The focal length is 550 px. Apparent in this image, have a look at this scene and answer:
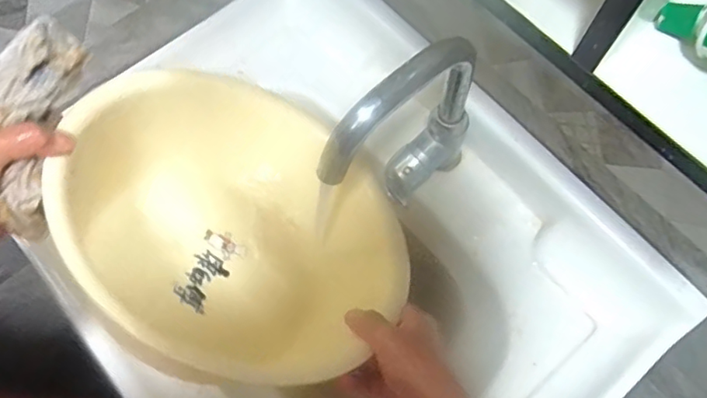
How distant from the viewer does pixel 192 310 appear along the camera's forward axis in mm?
493

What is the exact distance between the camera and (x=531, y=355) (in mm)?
567

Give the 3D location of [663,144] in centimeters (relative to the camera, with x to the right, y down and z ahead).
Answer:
(17.1, -3.0, 30.4)

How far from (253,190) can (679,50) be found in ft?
1.395

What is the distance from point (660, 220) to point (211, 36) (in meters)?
0.532

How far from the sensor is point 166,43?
2.133ft

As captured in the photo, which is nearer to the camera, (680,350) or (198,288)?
(198,288)

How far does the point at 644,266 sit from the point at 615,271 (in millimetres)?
27

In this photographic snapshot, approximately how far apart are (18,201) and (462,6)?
0.430m

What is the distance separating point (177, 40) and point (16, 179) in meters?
0.333

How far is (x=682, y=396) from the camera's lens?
2.248 feet

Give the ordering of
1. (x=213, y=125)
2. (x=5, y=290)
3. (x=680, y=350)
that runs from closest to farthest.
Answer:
(x=213, y=125)
(x=680, y=350)
(x=5, y=290)

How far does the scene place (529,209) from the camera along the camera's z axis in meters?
0.620

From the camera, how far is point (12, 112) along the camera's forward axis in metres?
0.372

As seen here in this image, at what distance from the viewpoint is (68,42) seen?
0.402 meters

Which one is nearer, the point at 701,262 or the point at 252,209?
the point at 701,262

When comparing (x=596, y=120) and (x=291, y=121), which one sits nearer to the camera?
(x=596, y=120)

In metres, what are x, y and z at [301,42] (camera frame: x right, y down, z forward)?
(-0.066, -0.198, 0.699)

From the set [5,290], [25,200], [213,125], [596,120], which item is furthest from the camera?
[5,290]

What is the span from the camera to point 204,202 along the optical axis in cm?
57.1

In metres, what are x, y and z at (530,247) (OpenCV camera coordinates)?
(0.194, 0.053, 0.607)

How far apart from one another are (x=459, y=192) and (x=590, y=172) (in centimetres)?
14.2

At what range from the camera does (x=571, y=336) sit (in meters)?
0.570
